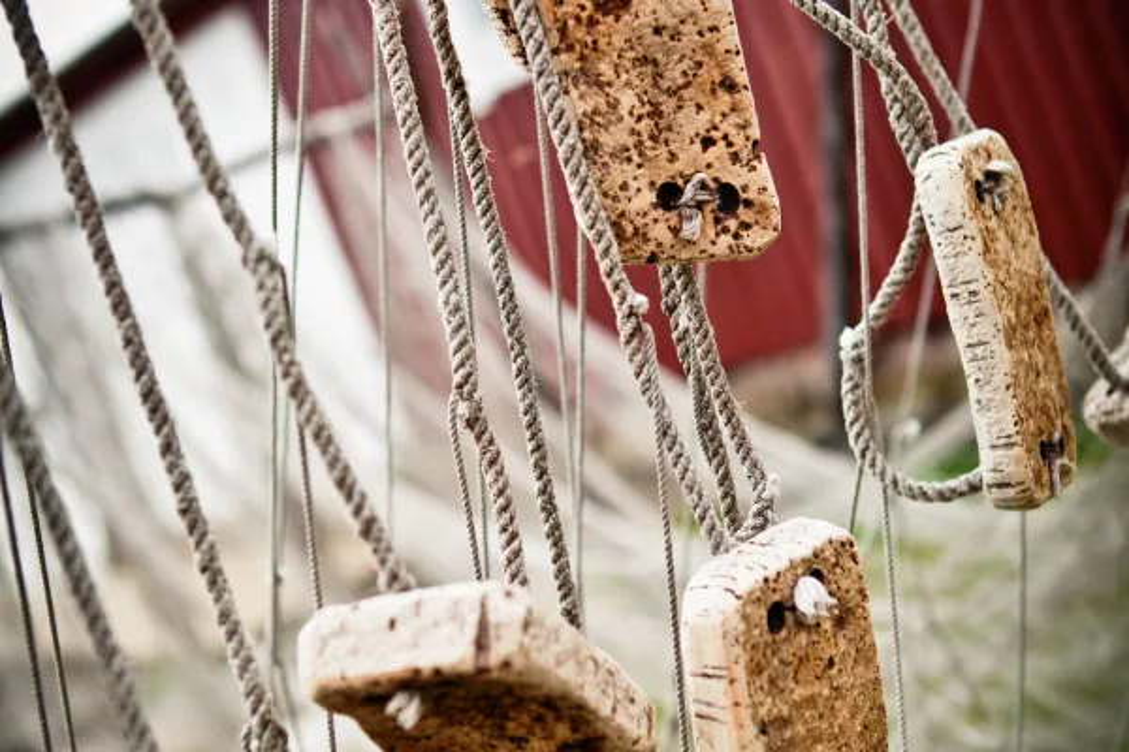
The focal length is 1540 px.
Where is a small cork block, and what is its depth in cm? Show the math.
Position in the image: (1000, 318)
Opposite edges: (962, 138), (1037, 506)
Size in pixels = √((1037 - 962)² + (506 - 138)²) = 376 px
True size ≈ 11.6 cm
Depth = focal length · true size / size in pixels = 1540 · 11.6 / 376 = 47.5 cm
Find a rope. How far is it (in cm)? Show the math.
Position in the image: (580, 412)
Opposite edges: (580, 232), (580, 619)
Size in pixels = 619 - 232 = 387 px
True size ≈ 15.7 cm
Depth = focal length · true size / size in pixels = 1540 · 15.7 / 387 = 62.5 cm
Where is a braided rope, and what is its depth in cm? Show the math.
Position in the image: (700, 401)
Opposite edges: (663, 266), (736, 529)
Size in pixels = √((736 - 663)² + (529 - 266)²) = 273 px
True size ≈ 8.5 cm
Depth = focal length · true size / size in pixels = 1540 · 8.5 / 273 = 47.9 cm
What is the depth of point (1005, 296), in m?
0.474
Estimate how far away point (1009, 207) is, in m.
0.486
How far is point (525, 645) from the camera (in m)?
0.380
